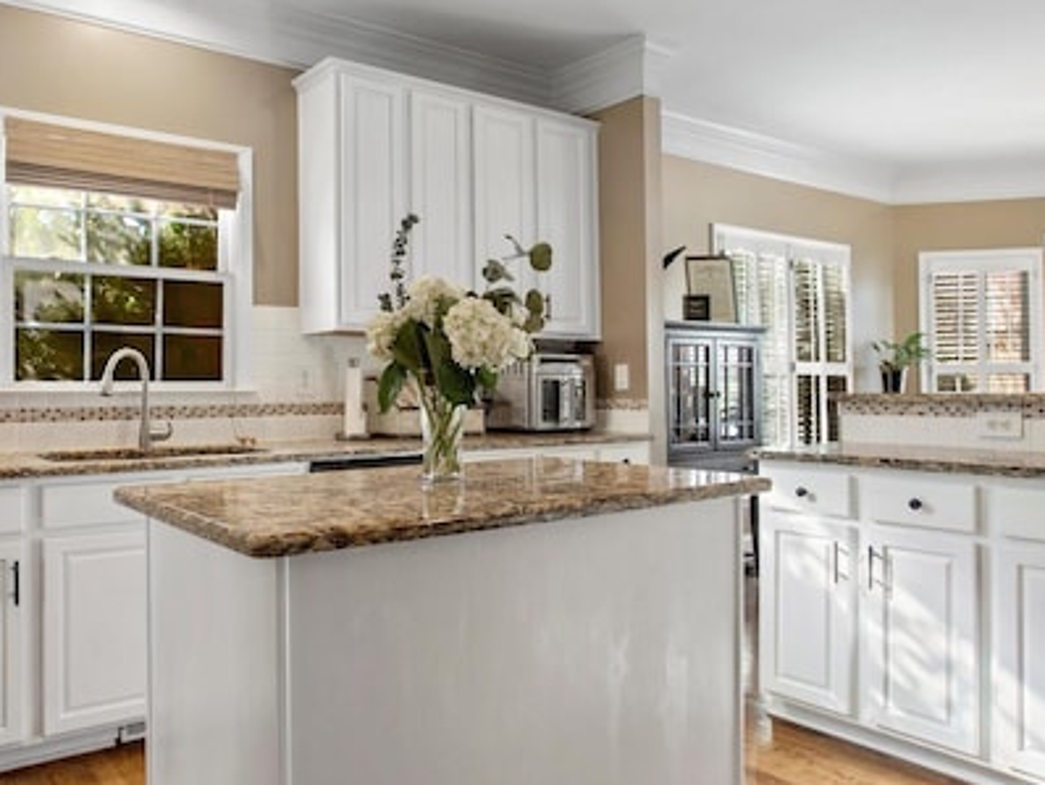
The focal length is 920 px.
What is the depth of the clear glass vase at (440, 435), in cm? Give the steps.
Edges: (432, 387), (432, 484)
True span ≈ 20.5 cm
Span in the image = 484 - 387 = 97 px
Distance from the camera = focal length × true span / span in the image = 920 × 20.5 / 97 = 194.4 cm
